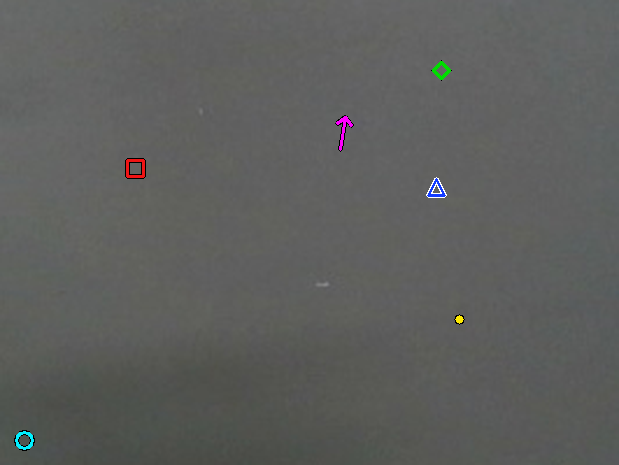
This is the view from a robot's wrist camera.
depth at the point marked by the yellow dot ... 55.4 centimetres
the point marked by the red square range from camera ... 53.9 centimetres
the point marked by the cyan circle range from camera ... 57.1 centimetres
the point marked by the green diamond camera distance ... 52.7 centimetres
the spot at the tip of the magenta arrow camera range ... 53.3 centimetres
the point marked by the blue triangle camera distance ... 53.9 centimetres
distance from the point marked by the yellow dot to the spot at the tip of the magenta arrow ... 14.2 centimetres
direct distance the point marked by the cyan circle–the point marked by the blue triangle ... 30.3 centimetres
